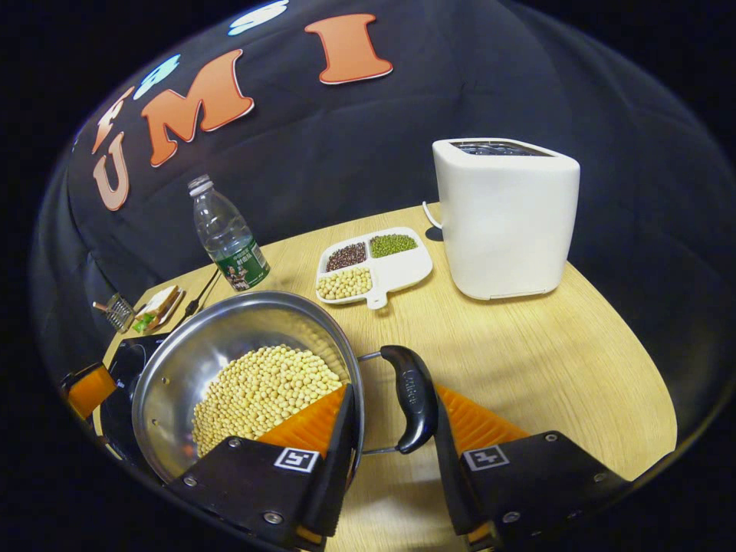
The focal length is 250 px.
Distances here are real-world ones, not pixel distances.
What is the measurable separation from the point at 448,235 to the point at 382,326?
5.16 inches

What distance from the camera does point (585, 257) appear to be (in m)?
0.46

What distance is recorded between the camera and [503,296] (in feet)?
0.68

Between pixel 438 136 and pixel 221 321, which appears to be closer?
pixel 221 321

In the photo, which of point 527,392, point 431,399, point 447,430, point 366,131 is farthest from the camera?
point 366,131

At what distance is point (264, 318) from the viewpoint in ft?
0.74

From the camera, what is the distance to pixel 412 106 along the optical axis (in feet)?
1.37

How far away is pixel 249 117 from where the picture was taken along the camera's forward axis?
402 mm

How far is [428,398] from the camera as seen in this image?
11.3 cm

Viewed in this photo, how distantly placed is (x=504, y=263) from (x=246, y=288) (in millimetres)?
286

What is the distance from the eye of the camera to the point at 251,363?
22.2cm

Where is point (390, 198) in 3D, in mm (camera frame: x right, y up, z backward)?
(51, 209, -551)

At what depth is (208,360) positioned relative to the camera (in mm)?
220

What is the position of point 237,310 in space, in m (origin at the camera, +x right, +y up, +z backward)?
(-0.136, -0.039, -0.226)

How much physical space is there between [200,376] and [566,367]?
14.41 inches

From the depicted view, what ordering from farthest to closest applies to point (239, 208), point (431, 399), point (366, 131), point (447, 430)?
point (239, 208) → point (366, 131) → point (431, 399) → point (447, 430)

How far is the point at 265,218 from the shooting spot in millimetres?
564

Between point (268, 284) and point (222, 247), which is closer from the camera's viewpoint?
point (222, 247)

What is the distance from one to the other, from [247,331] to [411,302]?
182mm

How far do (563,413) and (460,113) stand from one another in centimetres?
63.5

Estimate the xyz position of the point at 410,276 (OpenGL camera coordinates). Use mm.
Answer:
(48, 0, -274)

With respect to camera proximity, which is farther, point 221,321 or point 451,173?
point 221,321

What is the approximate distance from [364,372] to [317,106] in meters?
0.57
